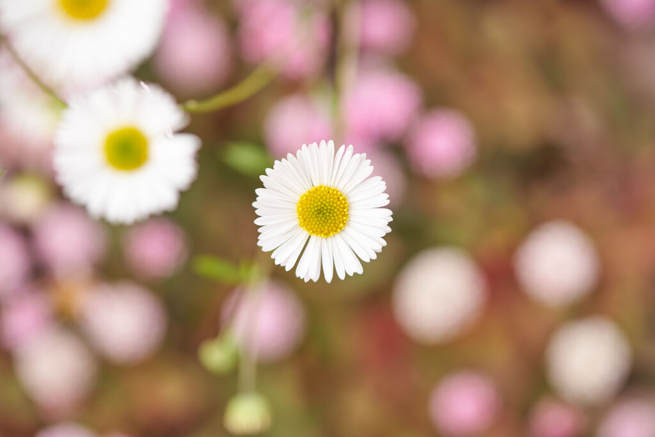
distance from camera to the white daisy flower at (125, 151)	12.1 cm
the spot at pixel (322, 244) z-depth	10.3 cm
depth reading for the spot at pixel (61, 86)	13.0 cm
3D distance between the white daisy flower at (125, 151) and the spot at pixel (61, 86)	1.9 cm
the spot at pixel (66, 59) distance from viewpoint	12.9 cm
